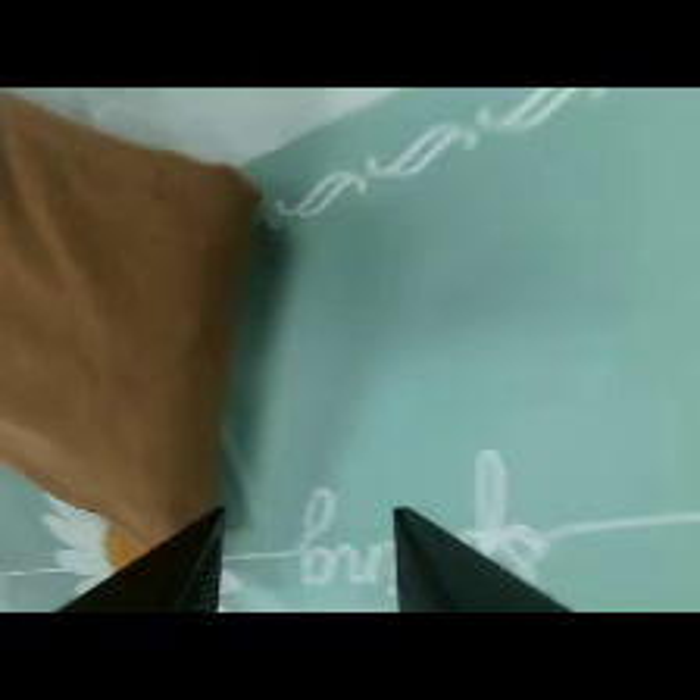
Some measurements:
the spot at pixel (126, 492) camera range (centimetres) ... 29.9
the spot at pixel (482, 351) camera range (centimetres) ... 21.7
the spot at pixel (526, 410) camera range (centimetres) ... 21.5
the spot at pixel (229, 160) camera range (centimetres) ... 24.4
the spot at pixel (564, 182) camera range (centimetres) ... 19.4
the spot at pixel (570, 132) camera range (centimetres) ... 18.7
